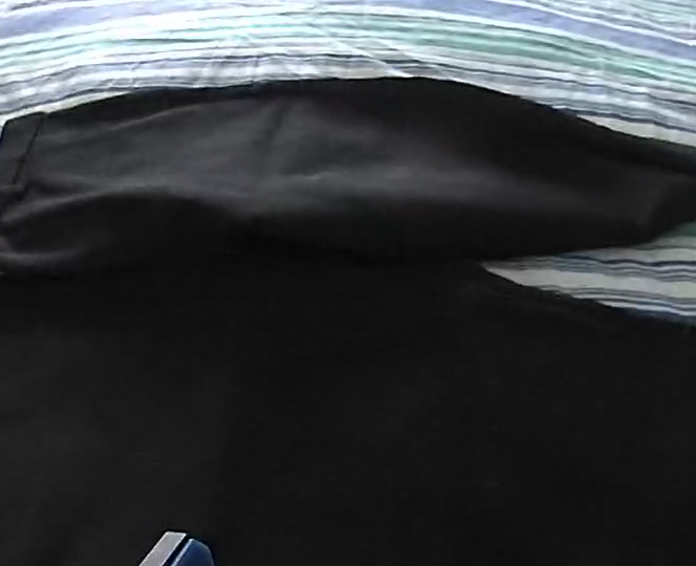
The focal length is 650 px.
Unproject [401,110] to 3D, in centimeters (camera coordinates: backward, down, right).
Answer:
(-45.4, -12.4, 3.5)

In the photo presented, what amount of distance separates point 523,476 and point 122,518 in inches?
6.97

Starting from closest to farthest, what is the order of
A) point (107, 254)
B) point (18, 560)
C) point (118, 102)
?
1. point (18, 560)
2. point (107, 254)
3. point (118, 102)

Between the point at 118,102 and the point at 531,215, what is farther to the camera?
the point at 118,102

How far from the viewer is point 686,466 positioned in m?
0.26

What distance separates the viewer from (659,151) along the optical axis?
395 millimetres

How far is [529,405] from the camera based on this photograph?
0.29 metres

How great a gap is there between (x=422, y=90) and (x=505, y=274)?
0.18 meters

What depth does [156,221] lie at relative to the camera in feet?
1.13

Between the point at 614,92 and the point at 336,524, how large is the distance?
0.42 meters

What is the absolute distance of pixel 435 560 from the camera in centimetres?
24.4

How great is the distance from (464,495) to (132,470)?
0.483ft

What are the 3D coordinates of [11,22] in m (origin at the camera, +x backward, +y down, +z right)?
(-0.630, -0.302, -0.398)

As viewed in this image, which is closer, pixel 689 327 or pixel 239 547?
pixel 239 547

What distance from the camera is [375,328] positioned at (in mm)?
318

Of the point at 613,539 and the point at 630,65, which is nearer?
the point at 613,539

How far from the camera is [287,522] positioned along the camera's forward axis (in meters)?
0.25

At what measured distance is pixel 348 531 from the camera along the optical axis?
252 millimetres

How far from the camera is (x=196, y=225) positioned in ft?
1.12

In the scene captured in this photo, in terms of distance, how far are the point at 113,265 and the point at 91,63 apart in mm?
294

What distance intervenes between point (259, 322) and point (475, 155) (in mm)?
191

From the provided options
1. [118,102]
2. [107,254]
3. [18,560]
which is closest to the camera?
[18,560]

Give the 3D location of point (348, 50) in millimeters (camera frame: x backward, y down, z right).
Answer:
(-519, -194, -5)
